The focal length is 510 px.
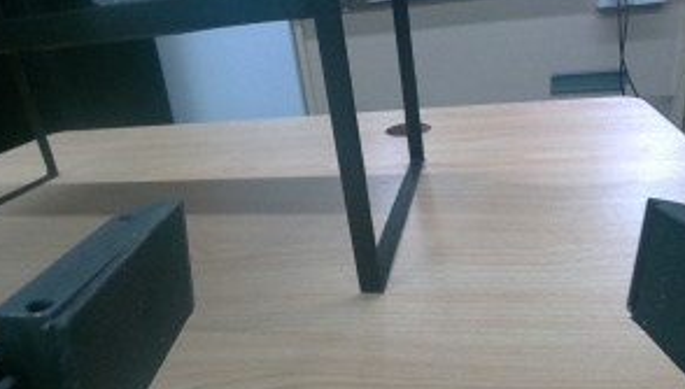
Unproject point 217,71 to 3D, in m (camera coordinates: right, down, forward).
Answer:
(-0.436, -0.434, 1.788)

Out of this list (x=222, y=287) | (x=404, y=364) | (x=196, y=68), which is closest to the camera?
(x=404, y=364)

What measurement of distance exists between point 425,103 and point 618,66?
586 millimetres

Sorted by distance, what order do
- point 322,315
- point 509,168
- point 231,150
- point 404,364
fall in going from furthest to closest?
point 231,150 → point 509,168 → point 322,315 → point 404,364

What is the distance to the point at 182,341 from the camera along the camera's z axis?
0.887 ft

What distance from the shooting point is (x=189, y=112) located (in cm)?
188.0

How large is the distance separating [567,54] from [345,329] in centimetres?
147.5

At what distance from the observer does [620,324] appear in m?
0.233

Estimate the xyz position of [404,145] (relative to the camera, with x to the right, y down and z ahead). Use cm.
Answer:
(6.4, -5.0, 51.7)

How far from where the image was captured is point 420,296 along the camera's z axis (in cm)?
27.6

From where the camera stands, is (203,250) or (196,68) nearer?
(203,250)

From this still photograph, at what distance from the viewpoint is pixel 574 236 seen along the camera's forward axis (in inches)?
12.26

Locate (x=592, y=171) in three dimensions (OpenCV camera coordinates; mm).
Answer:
(203, -19, 399)

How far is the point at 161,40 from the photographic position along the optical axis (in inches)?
70.84

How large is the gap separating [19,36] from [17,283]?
174 millimetres

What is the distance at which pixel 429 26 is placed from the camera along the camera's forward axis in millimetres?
1557

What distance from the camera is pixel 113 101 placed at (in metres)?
1.713

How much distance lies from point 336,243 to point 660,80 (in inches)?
58.32

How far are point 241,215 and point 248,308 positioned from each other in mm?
135

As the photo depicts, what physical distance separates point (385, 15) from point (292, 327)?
57.44 inches

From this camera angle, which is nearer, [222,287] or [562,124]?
[222,287]

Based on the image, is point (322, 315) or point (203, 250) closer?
point (322, 315)

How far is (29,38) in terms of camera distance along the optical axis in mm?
278
